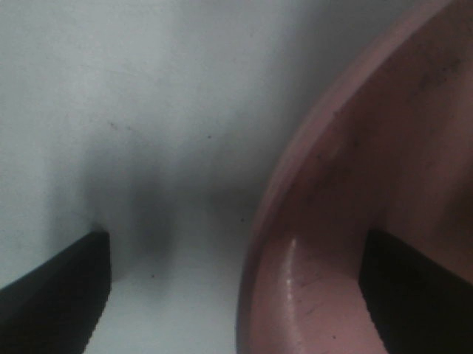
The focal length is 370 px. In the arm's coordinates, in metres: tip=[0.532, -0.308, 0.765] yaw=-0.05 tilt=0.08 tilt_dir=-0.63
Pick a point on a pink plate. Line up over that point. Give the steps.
Pink plate: pixel (355, 147)
Where the gripper would land: (236, 249)
Gap right in the image: about 0.033 m
Gap up in the image: about 0.040 m
Image right, in the arm's axes = (cos(yaw), sin(yaw)) = (cos(-0.05), sin(-0.05)) = (0.999, -0.050)
Image up, in the arm's axes = (-sin(yaw), cos(yaw)) = (0.050, 0.999)
Move = gap right * image right + gap up * image up = 0.033 * (0.999, -0.050) + 0.040 * (0.050, 0.999) = (0.035, 0.038) m
Goal = tip + move = (0.532, -0.308) + (0.035, 0.038) = (0.567, -0.270) m
Length of the move = sqrt(0.035^2 + 0.038^2) = 0.052 m
Already lined up (within 0.02 m)? 0.052 >= 0.02, so no
